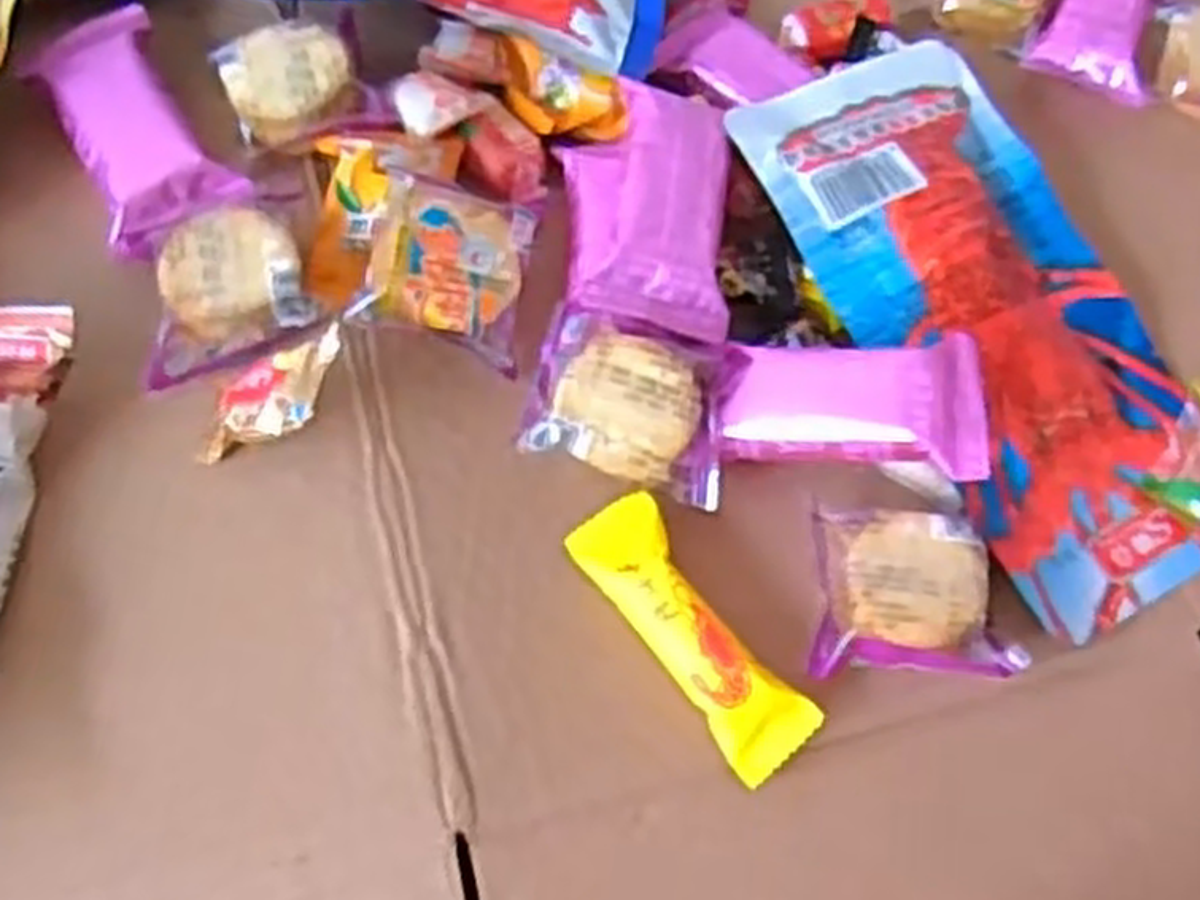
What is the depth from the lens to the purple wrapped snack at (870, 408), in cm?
37.6
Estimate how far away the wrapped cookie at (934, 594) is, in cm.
36.2
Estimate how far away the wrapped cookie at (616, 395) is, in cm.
37.7
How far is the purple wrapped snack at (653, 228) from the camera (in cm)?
40.1
